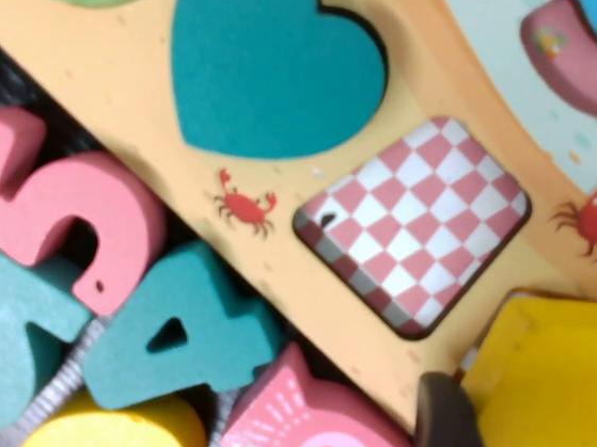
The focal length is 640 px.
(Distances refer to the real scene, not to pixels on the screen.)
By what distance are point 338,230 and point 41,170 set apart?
0.187ft

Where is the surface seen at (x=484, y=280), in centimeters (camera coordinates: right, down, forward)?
(3.5, 1.1, 12.3)

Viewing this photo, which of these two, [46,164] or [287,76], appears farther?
[46,164]

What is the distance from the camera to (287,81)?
0.362 feet

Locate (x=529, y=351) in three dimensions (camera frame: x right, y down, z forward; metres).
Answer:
(0.038, 0.021, 0.108)

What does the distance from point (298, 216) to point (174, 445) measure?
0.05 meters

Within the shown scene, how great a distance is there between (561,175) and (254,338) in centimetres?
6.4

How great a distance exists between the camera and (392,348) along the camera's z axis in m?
0.13

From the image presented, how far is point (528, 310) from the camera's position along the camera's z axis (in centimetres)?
11.1

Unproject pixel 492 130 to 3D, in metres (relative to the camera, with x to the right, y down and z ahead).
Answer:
(0.035, -0.017, 0.116)

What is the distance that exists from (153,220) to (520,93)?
0.07m

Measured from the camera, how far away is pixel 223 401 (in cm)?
14.4

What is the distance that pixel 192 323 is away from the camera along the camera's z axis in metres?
0.13

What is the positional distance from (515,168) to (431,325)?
35 mm

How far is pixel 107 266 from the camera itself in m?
0.12

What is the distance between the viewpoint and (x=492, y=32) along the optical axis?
112 mm

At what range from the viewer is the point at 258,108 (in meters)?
0.11

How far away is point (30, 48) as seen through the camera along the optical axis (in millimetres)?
120
